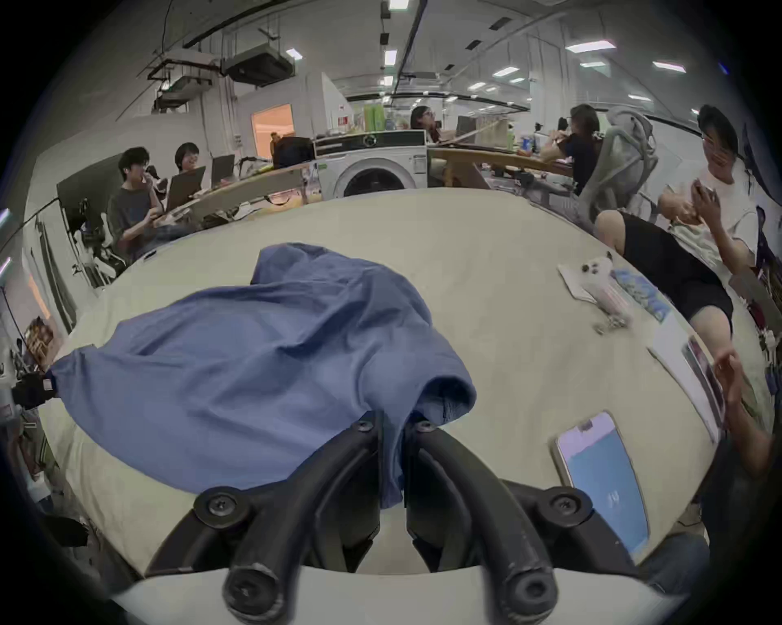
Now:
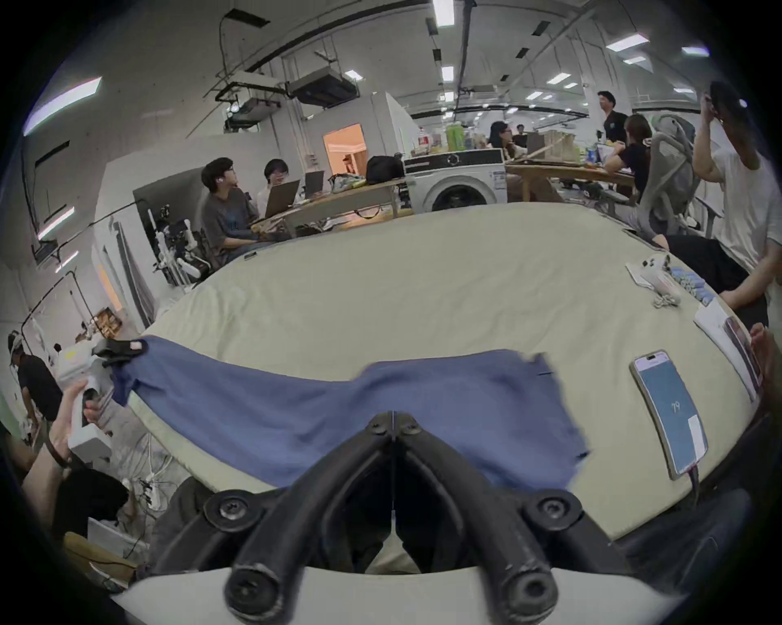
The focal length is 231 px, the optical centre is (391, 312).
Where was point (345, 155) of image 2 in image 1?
[271, 136]
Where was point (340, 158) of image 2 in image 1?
[267, 139]
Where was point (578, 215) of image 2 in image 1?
[507, 206]
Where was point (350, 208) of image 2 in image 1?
[258, 194]
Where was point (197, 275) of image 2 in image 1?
[113, 275]
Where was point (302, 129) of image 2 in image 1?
[231, 108]
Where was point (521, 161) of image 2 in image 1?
[447, 144]
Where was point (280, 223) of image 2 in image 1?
[186, 214]
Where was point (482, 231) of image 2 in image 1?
[381, 222]
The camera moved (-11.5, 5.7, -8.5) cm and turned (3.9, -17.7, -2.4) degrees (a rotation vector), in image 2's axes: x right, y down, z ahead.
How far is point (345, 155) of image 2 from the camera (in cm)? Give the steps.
Match in image 1: (271, 136)
Lens distortion: too large to triangulate
Depth ~ 537.9 cm
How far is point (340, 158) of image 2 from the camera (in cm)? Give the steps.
Match in image 1: (267, 139)
Lens distortion: too large to triangulate
Depth ~ 542.6 cm
